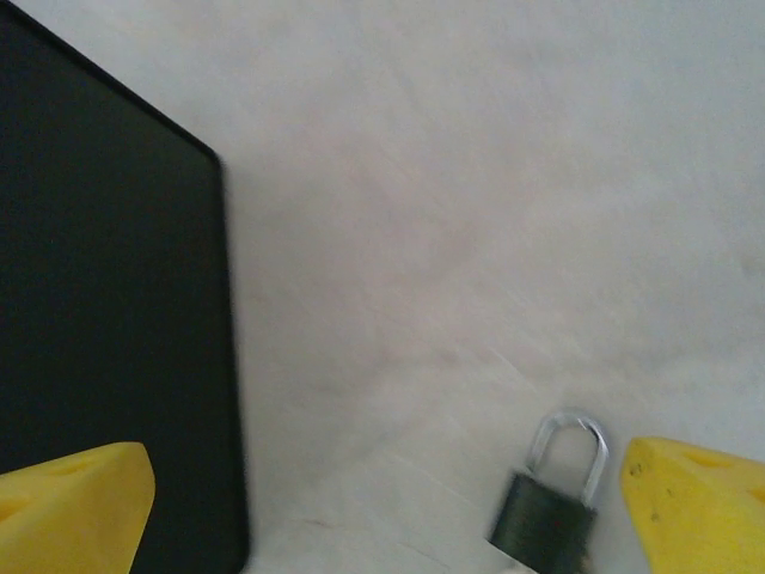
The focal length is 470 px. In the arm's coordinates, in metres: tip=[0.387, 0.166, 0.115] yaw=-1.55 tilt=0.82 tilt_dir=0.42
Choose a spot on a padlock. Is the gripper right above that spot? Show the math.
Padlock: pixel (543, 525)
Spot straight below the gripper: (490, 442)
Error right in the image: about 0.019 m
Error up in the image: about -0.027 m
Image right, in the arm's axes = (cos(yaw), sin(yaw)) = (cos(-1.55), sin(-1.55)) = (0.021, -1.000)
Image up, in the arm's axes = (-sin(yaw), cos(yaw)) = (1.000, 0.021)
Move = error right * image right + error up * image up = 0.019 * (0.021, -1.000) + (-0.027) * (1.000, 0.021) = (-0.027, -0.020) m
Target = tip + move = (0.387, 0.166) + (-0.027, -0.020) = (0.360, 0.146) m
Distance to move = sqrt((-0.027)^2 + (-0.020)^2) = 0.034 m
Lined up (within 0.02 m)? 0.034 >= 0.02, so no
